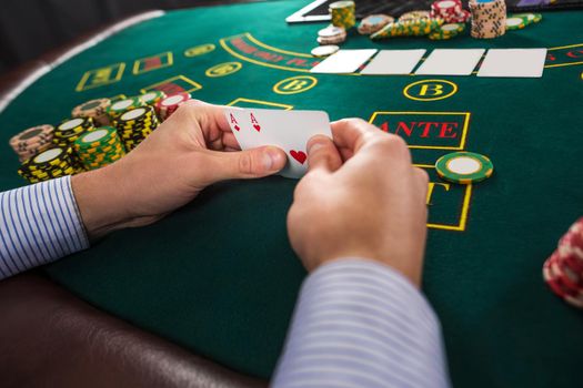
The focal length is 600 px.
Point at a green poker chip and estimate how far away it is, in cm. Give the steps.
Position in the image: (464, 167)
Endpoints: (435, 166), (493, 167)
Size in pixels = √((493 - 435)² + (167 - 166)²) = 58 px
True size ≈ 4.0 cm
Depth = focal length × true size / size in pixels = 600 × 4.0 / 58 = 41.4 cm
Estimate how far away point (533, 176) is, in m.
0.402
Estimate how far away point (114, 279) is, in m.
0.399
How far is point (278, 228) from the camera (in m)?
0.404
